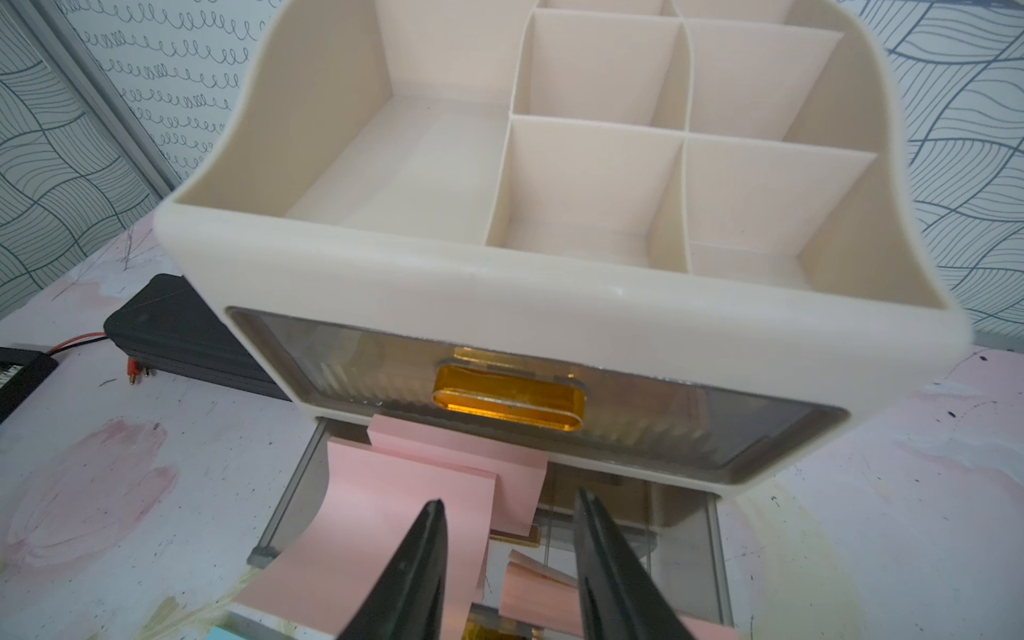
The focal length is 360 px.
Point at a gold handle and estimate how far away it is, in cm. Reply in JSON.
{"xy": [503, 396], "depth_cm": 11.3}
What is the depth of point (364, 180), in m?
0.153
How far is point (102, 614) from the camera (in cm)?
24.2
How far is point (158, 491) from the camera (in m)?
0.289
